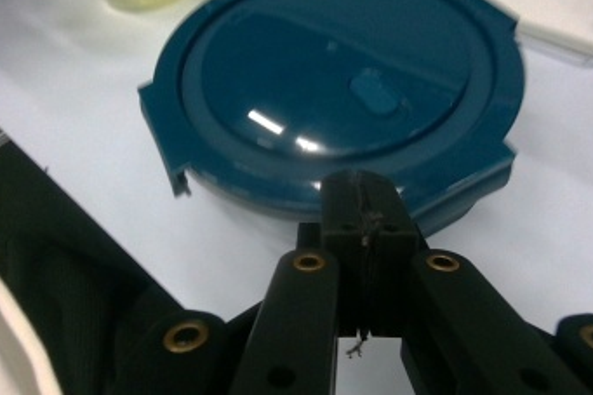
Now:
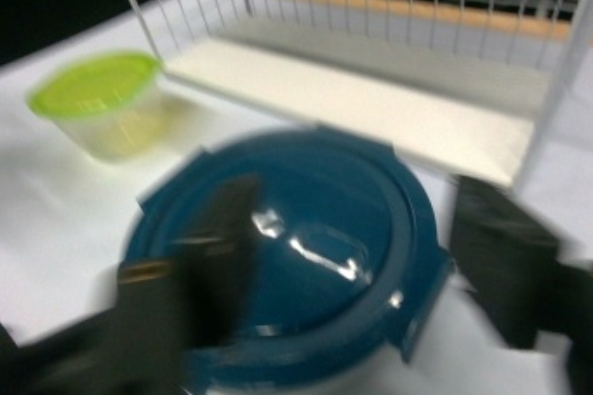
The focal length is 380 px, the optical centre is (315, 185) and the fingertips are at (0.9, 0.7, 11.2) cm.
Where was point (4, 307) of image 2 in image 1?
[32, 142]
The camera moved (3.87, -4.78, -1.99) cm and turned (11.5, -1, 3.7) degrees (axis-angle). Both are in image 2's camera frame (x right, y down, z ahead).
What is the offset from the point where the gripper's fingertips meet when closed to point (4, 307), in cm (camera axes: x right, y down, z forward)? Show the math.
Same point in image 1: (32, 142)
Lens distortion: small
With the camera's turn undone = (32, 142) rotated by (-11.5, 1, -3.7) degrees = (42, 237)
Disparity in y = 237 - 307 = -70 px
Pixels from centre = 237 - 185 = 52 px
Depth = (focal length × move down - pixels from centre × move ahead) / disparity = (380 × (-4.78) - 52 × (-1.99)) / (-70) = (-1816.4 - (-103.48)) / (-70) = -1712.92 / (-70) = 24.5 cm
Right of the camera ≈ -20.3 cm
Down from the camera ≈ 8.0 cm
Offset = (right, down, depth) - fingertips = (-20.3, 8.0, 24.5) - (0.9, 0.7, 11.2) = (-21.2, 7.3, 13.3) cm
Is that point where the fingertips would close? no
